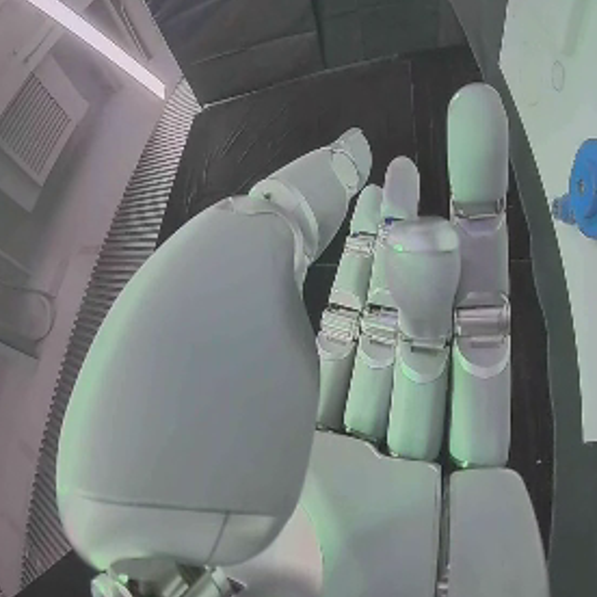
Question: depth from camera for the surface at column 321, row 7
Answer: 99 cm

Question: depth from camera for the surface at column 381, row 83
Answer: 101 cm

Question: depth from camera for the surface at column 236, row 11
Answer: 104 cm

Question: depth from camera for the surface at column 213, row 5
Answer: 102 cm

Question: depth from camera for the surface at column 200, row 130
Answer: 135 cm

